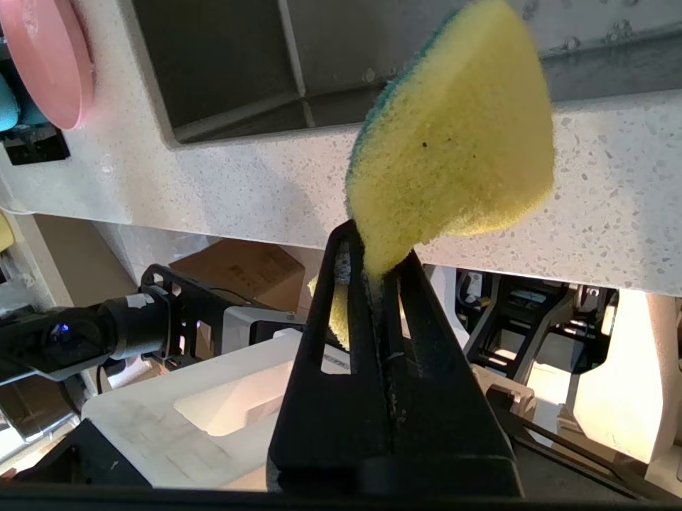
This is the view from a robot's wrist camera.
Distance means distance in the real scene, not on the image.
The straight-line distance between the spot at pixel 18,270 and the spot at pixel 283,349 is 1.127 metres.
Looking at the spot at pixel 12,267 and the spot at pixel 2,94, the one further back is the spot at pixel 12,267.
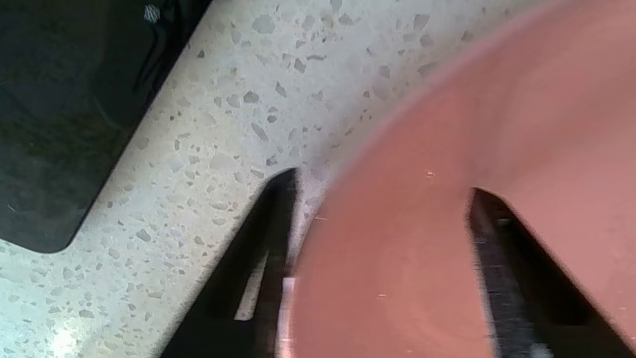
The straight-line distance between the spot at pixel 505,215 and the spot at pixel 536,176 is 0.036 metres.
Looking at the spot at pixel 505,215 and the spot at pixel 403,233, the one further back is the spot at pixel 403,233.
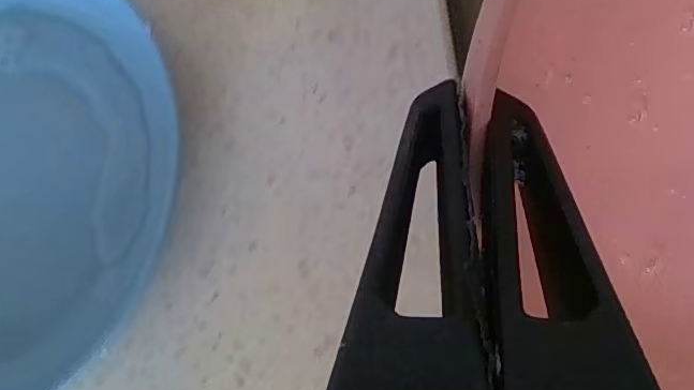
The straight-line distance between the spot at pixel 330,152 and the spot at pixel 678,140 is 0.136 metres.
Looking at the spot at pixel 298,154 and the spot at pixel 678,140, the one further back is the spot at pixel 298,154.
